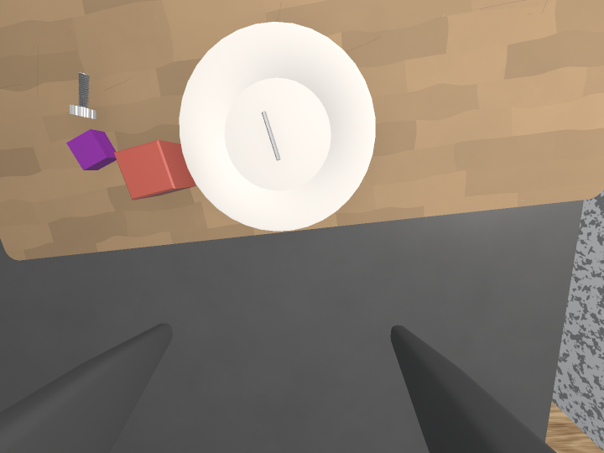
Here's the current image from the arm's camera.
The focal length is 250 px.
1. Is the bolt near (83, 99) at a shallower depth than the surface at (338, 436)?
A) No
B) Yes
B
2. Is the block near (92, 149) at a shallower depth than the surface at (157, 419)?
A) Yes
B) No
A
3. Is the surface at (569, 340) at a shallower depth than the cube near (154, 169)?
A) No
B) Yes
A
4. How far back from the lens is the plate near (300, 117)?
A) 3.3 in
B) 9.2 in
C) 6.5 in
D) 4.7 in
B
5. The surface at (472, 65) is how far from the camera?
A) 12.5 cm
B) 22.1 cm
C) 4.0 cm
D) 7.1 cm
B
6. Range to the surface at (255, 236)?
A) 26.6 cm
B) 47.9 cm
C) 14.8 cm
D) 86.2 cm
A
